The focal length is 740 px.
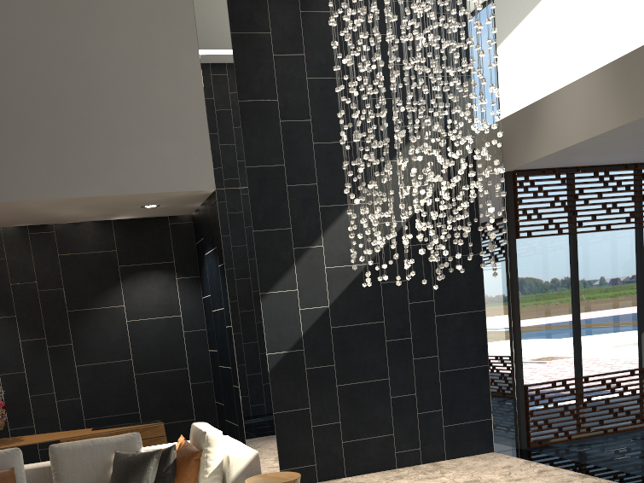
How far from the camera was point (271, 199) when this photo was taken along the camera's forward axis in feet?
23.1

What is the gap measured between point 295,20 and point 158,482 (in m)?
4.34

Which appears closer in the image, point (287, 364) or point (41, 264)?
point (287, 364)

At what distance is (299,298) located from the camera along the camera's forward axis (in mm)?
7013

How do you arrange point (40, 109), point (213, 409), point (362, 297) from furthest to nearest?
point (213, 409), point (362, 297), point (40, 109)

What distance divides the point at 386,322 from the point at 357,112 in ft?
6.35

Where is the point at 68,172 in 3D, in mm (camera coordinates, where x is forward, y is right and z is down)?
(6489, -2130, -559)

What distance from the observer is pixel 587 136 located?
22.1 ft

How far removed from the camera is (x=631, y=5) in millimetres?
8581

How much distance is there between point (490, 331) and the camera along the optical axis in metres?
7.64

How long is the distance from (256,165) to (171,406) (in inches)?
105

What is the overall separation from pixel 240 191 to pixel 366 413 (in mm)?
2385

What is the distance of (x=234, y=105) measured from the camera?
23.1 feet

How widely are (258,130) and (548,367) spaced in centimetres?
381

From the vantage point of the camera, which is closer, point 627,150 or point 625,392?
point 627,150

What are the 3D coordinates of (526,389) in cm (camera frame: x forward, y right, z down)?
(758, 212, 150)

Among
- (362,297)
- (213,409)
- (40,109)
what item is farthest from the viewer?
(213,409)

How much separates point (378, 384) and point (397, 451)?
0.71 metres

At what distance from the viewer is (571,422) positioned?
783cm

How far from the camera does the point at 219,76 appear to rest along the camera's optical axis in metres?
7.04

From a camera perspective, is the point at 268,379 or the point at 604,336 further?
the point at 604,336

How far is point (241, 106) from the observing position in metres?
7.07

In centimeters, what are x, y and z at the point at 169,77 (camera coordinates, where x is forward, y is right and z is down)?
(688, -132, -135)
